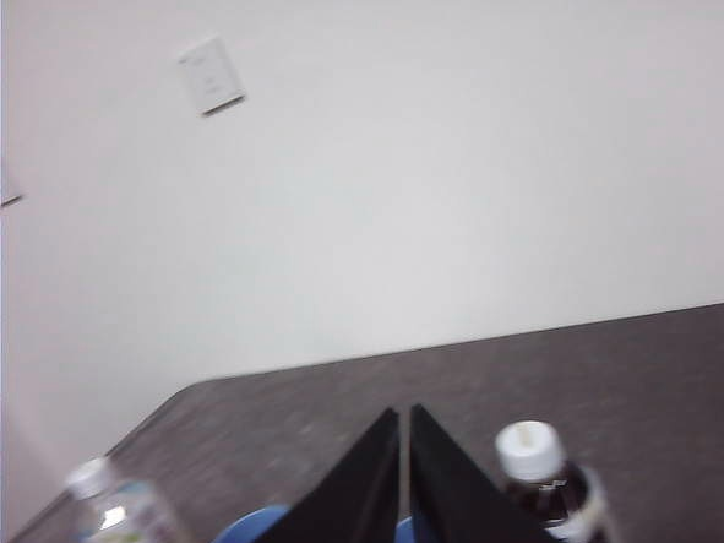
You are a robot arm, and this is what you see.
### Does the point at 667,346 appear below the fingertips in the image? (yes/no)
No.

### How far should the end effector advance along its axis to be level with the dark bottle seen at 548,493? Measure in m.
0.131 m.

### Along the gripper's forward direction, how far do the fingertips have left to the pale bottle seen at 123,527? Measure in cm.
23.8 cm.

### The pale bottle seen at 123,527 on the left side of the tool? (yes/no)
Yes.

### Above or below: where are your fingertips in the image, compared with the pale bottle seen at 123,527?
Above.

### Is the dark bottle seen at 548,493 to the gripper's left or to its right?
Right.

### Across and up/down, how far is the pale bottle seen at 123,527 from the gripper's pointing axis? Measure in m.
Left by 0.221 m, down by 0.260 m.

